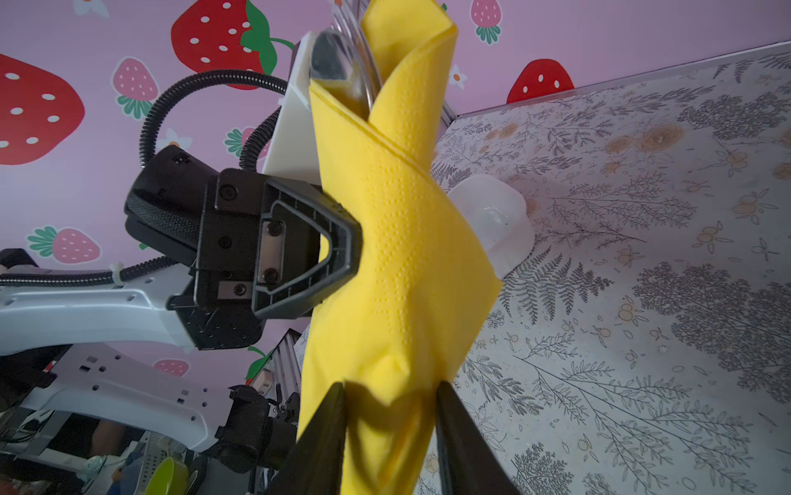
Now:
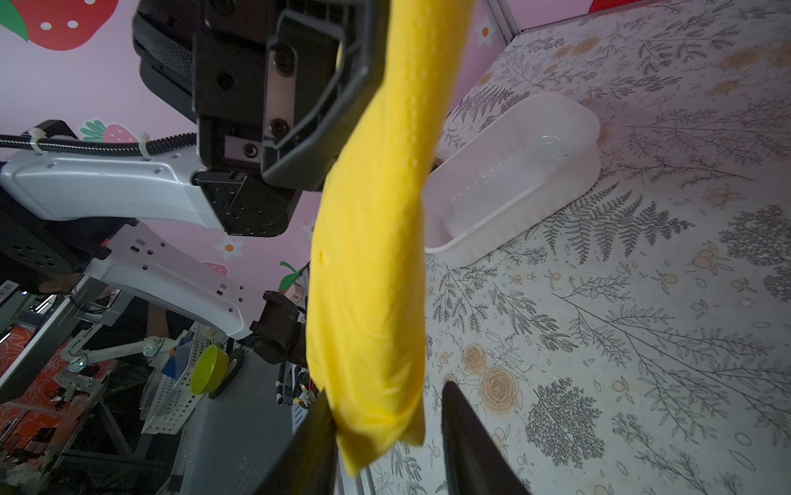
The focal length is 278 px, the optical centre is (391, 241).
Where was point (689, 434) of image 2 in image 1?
[647, 486]
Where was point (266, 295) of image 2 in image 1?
[233, 393]
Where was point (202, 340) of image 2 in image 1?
[155, 452]
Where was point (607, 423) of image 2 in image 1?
[580, 486]
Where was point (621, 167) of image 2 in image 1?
[550, 233]
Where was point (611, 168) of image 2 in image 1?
[543, 234]
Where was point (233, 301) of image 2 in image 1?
[196, 408]
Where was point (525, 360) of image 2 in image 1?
[499, 429]
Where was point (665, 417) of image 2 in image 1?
[625, 471]
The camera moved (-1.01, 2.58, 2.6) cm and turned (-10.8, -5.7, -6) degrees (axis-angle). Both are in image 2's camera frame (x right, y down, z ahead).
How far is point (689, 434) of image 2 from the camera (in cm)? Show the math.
Match in image 1: (647, 486)
Lens distortion: small, but non-square pixels can throw off triangulation
Depth by eye ≈ 18.7 cm
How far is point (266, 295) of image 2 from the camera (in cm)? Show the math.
Match in image 1: (233, 393)
Lens distortion: small, but non-square pixels can throw off triangulation
Depth by eye ≈ 43.9 cm
